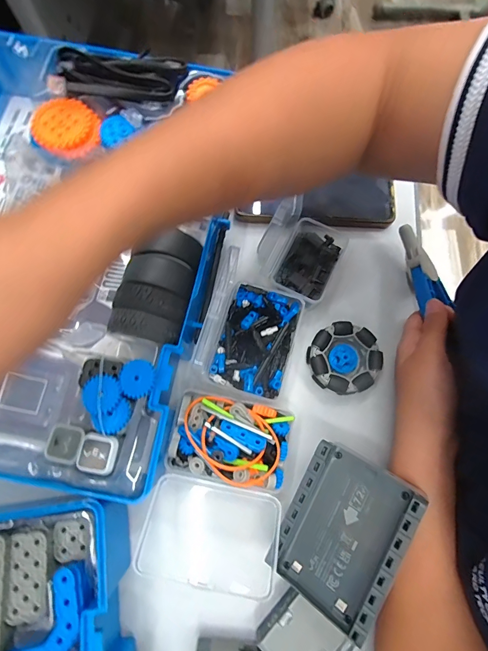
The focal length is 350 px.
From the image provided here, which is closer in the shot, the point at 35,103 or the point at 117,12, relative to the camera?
the point at 35,103

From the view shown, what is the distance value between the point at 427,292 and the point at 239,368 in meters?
0.18

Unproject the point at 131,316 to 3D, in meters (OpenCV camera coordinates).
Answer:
(-0.083, -0.006, 0.257)

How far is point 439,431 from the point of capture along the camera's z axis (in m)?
0.25

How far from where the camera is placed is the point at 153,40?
3.913 feet

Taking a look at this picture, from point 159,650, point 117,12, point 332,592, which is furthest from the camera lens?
point 117,12

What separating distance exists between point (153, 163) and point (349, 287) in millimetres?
232

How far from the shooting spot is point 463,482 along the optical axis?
245mm

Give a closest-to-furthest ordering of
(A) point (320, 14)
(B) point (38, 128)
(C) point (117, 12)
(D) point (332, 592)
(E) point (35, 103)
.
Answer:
1. (D) point (332, 592)
2. (B) point (38, 128)
3. (E) point (35, 103)
4. (C) point (117, 12)
5. (A) point (320, 14)

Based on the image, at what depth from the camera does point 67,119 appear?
301 mm

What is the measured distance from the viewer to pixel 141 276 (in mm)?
268

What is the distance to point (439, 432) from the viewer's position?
24.6 centimetres

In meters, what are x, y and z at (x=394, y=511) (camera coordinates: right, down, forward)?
(0.100, 0.124, 0.230)

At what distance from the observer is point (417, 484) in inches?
9.67

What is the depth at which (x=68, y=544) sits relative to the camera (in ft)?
0.77

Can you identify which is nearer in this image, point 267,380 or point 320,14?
point 267,380

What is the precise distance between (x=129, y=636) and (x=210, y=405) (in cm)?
18.3

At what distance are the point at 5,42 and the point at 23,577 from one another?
431 millimetres

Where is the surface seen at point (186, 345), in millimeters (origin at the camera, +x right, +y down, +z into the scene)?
(-50, 18, 303)

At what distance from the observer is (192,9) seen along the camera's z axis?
52.41 inches

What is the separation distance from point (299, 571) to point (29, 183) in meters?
0.42

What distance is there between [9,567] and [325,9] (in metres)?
1.65

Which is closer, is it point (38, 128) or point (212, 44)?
point (38, 128)
